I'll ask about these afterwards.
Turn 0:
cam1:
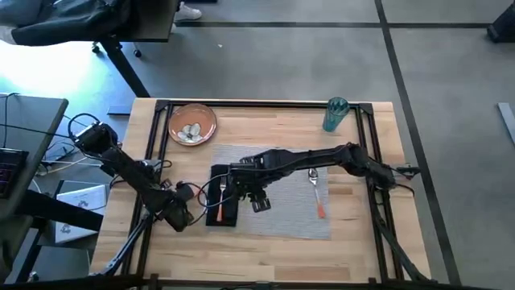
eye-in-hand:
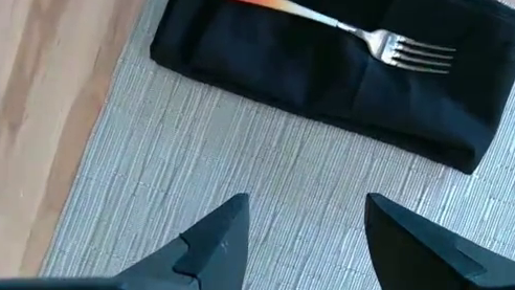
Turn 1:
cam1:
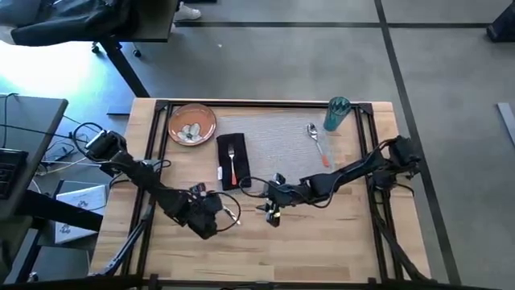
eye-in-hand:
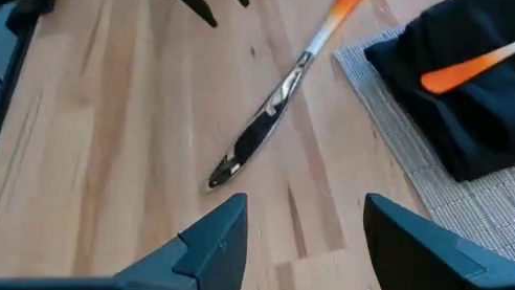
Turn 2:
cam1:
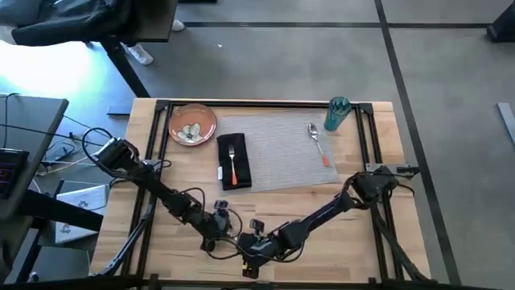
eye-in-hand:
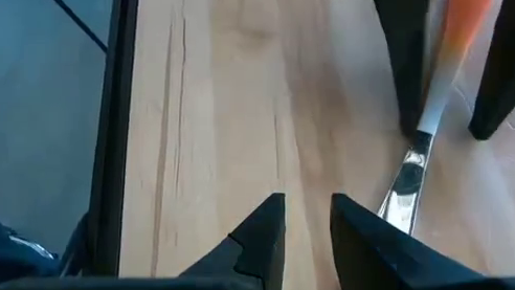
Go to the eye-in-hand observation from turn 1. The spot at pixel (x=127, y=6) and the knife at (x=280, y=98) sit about 23.2 centimetres from each other.
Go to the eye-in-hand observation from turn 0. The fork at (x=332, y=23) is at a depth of 22.8 centimetres.
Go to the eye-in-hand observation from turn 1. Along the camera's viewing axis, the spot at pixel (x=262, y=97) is 25.9 centimetres out.
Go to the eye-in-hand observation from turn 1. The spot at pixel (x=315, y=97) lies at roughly 24.5 centimetres from the camera.
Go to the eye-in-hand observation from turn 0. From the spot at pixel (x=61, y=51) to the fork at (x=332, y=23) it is 18.8 centimetres.
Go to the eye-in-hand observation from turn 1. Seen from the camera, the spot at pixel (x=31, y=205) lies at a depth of 26.4 centimetres.
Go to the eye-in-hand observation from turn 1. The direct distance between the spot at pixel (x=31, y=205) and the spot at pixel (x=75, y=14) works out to 23.8 centimetres.
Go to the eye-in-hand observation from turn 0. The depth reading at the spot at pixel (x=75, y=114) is 24.3 centimetres.
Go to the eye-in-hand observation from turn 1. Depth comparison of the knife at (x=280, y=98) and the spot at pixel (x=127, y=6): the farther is the spot at pixel (x=127, y=6).
